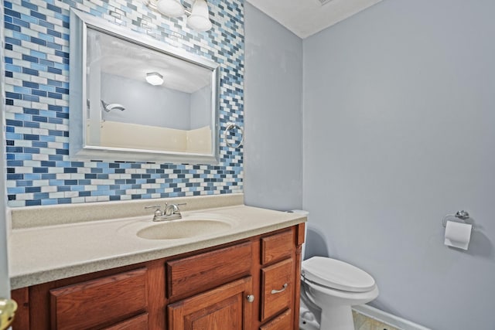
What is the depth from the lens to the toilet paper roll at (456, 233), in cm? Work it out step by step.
Edge pixels: (444, 233), (470, 237)
Actual size across the view: about 15.0 cm
Size in pixels = sqrt((470 - 444)^2 + (237 - 233)^2) = 26 px
Focal length: about 230 px
Distance from the camera = focal length * actual size / size in pixels = 230 * 15.0 / 26 = 132.7 cm
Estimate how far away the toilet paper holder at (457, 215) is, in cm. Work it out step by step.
Edge pixels: (442, 220), (469, 215)
Actual size across the view: about 16.0 cm
Size in pixels = sqrt((469 - 442)^2 + (220 - 215)^2) = 27 px
Distance from the camera = focal length * actual size / size in pixels = 230 * 16.0 / 27 = 136.3 cm
